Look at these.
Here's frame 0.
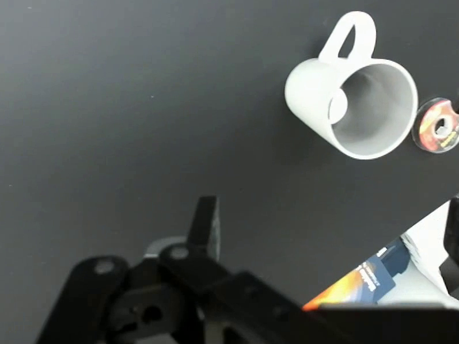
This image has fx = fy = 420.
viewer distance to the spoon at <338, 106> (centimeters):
35.1
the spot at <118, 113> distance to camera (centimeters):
43.2
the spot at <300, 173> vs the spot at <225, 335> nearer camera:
spot at <225, 335>
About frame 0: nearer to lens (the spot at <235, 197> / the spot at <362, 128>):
spot at <362, 128>
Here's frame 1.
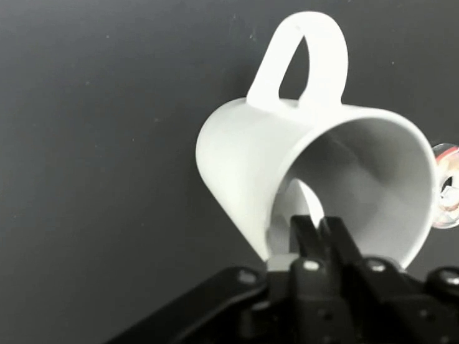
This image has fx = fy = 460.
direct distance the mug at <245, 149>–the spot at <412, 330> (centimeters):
13.0
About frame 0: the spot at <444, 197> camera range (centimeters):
55.4
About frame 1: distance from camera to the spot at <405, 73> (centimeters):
33.0
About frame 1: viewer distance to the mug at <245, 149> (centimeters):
21.0
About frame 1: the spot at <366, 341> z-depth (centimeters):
12.0
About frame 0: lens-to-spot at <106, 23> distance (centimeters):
40.2
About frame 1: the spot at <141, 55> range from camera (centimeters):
26.8
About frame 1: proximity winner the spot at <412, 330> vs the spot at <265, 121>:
spot at <412, 330>
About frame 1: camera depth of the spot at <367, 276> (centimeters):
12.1
